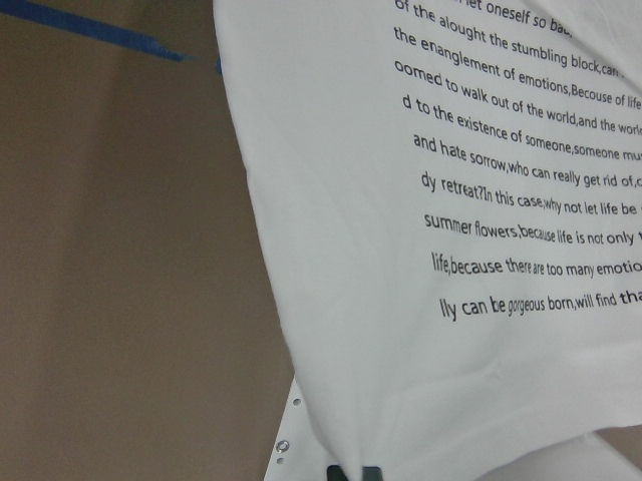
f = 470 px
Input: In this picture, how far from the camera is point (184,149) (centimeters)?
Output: 30.0 cm
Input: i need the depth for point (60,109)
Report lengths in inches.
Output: 10.8 in
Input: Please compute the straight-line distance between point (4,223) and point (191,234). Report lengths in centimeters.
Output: 10.5 cm
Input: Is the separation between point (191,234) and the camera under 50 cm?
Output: yes
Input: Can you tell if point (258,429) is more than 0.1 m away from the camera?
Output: yes
